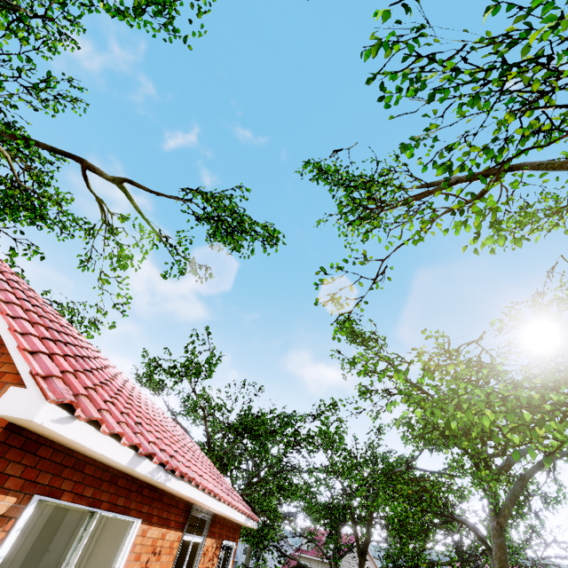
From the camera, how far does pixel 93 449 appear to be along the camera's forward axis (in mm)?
3824

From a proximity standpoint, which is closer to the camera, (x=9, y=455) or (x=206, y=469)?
(x=9, y=455)

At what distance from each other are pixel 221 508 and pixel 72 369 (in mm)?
6848

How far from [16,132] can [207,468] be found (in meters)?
11.5

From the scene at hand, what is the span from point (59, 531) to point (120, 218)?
36.0ft

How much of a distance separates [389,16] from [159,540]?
32.5 feet

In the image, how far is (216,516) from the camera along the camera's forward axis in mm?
9750

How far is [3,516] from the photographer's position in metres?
3.37

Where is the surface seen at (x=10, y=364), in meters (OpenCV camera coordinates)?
(-3.81, 1.12, 3.96)

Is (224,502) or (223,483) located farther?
(223,483)

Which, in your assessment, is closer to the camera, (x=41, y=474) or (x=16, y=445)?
(x=16, y=445)

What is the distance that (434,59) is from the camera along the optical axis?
3.48 meters

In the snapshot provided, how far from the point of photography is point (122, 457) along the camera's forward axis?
435cm

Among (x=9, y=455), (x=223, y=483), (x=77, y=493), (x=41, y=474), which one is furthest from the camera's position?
(x=223, y=483)

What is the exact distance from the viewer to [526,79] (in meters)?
2.65

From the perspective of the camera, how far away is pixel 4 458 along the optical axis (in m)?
3.35

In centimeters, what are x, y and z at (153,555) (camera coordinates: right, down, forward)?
(-291, 602, 630)

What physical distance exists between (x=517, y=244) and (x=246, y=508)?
13.4 meters

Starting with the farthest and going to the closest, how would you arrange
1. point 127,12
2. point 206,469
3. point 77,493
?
point 206,469
point 127,12
point 77,493

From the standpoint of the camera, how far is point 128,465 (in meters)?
4.49

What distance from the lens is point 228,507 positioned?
29.6ft

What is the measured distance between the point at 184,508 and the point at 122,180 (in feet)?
34.8

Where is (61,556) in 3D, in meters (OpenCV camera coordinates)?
(-7.28, 8.93, 9.30)
